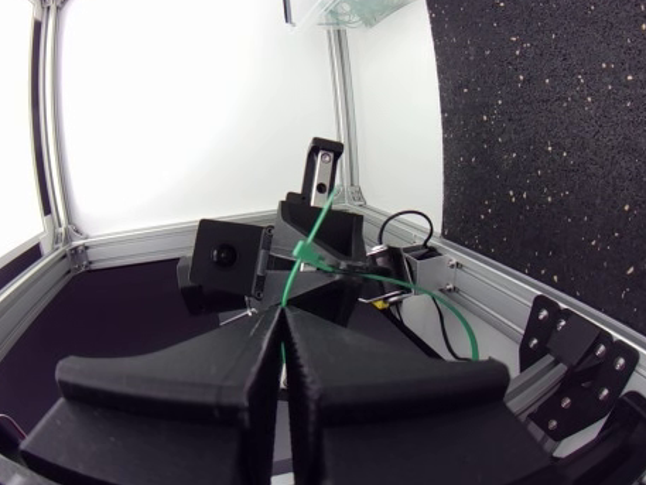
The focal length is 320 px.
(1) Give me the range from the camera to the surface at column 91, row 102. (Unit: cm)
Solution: 57.3 centimetres
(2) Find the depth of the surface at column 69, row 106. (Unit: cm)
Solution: 55.3 centimetres
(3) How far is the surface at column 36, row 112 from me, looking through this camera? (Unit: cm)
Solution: 48.7 centimetres
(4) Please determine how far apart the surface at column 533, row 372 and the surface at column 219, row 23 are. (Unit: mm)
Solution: 883 millimetres
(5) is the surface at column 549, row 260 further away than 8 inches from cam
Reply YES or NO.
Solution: YES
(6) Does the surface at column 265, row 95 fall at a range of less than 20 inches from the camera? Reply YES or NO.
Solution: NO
